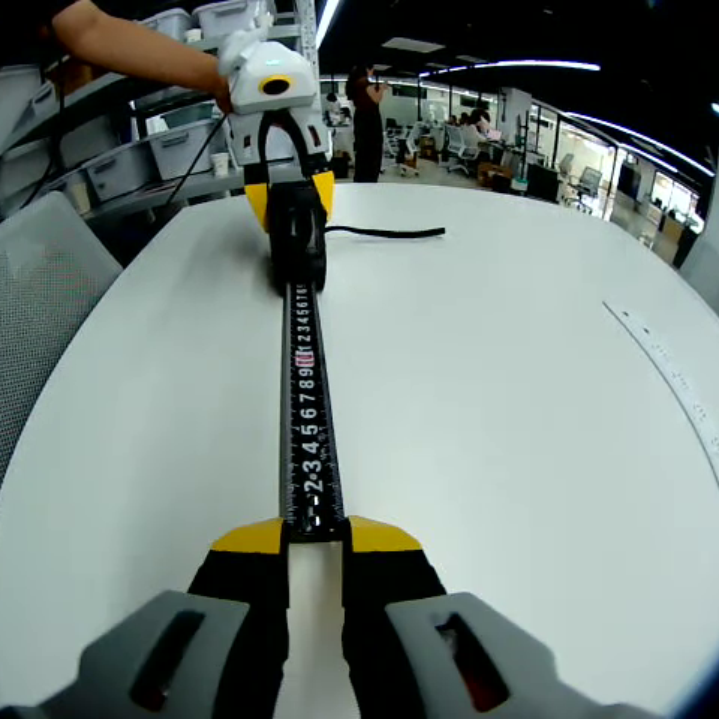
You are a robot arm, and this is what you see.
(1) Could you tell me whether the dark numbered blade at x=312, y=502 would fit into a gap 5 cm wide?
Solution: yep
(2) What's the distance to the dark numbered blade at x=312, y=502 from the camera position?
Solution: 12.8 cm
